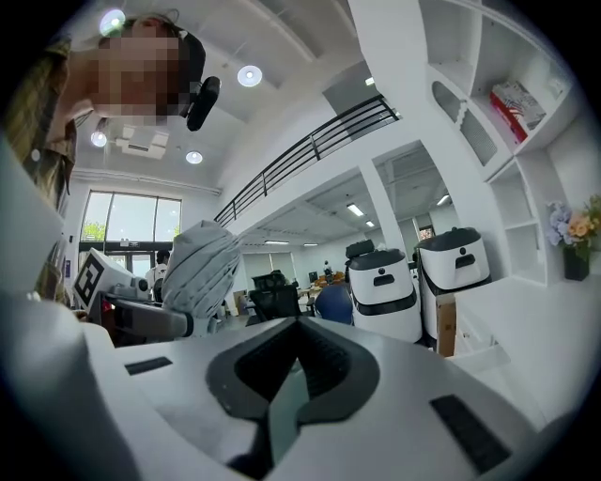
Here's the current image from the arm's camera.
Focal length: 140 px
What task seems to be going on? Setting up or demonstrating with a gripper
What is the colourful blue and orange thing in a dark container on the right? It is a bunch of flowers in a vase.
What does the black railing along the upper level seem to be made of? It seems to be made of metal.
Checking: how far is pixel (392, 259) from my camera right now? Tell me briefly. Depth: 101 cm.
Determine whether pixel (304, 120) is located at a distance greater than 500 cm from the camera. no
Give me the range from the camera to the spot seen at (199, 273). Tell me briefly. 12 cm from the camera.
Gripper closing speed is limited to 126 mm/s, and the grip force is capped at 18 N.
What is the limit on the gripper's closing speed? The gripper's closing speed is limited to 126 mm/s.
